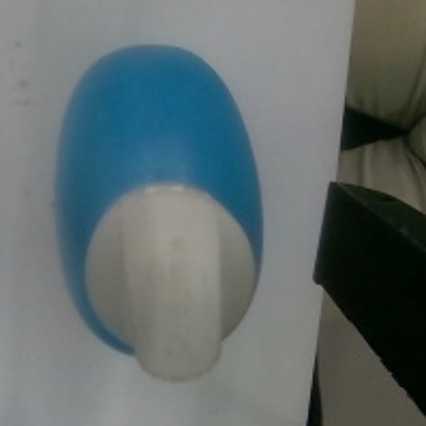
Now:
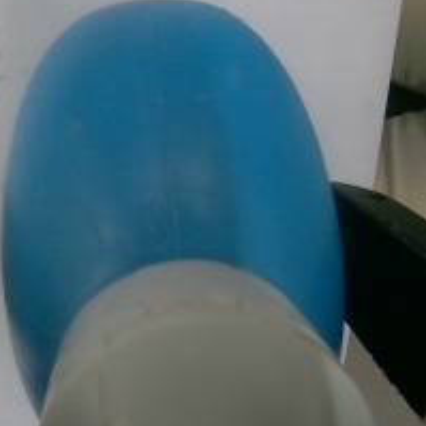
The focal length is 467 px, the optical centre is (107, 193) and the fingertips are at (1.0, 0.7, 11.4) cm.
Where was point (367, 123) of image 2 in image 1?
[326, 141]
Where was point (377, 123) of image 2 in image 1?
[335, 145]
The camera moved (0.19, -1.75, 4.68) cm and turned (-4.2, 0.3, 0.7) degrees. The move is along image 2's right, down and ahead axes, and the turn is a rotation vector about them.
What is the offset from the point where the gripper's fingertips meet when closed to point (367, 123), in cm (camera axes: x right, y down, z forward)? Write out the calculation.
Match in image 1: (326, 141)
Lens distortion: small
Corrected for the turn = (326, 141) rotated by (4.2, -0.3, -0.7) degrees = (325, 103)
Parallax in x = 325 - 367 = -42 px
Pixels from centre = 325 - 107 = 218 px
Depth = (focal length * move right - pixels from centre * move ahead) / parallax = (467 * 0.19 - 218 * 4.68) / (-42) = (88.73 - 1020.24) / (-42) = -931.51 / (-42) = 22.2 cm
Right of the camera ~ 12.5 cm
Down from the camera ~ -3.4 cm
From the fingertips = (right, down, depth) - fingertips = (12.5, -3.4, 22.2) - (1.0, 0.7, 11.4) = (11.5, -4.1, 10.8) cm
Would the fingertips close on that exact spot? no
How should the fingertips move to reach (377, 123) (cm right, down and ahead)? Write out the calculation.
Match in image 1: (335, 145)
Lens distortion: small
Corrected for the turn = (335, 145) rotated by (4.2, -0.3, -0.7) degrees = (334, 107)
Parallax in x = 334 - 377 = -43 px
Pixels from centre = 334 - 107 = 227 px
Depth = (focal length * move right - pixels from centre * move ahead) / parallax = (467 * 0.19 - 227 * 4.68) / (-43) = (88.73 - 1062.36) / (-43) = -973.63 / (-43) = 22.6 cm
Right of the camera = (x - centre x) * depth / focal length = (377 - 107) * 22.6 / 467 = 13.1 cm
Down from the camera = (y - centre y) * depth / focal length = (123 - 193) * 22.6 / 467 = -3.4 cm
From the fingertips = (right, down, depth) - fingertips = (13.1, -3.4, 22.6) - (1.0, 0.7, 11.4) = (12.1, -4.1, 11.2) cm
Would the fingertips close on that exact spot? no
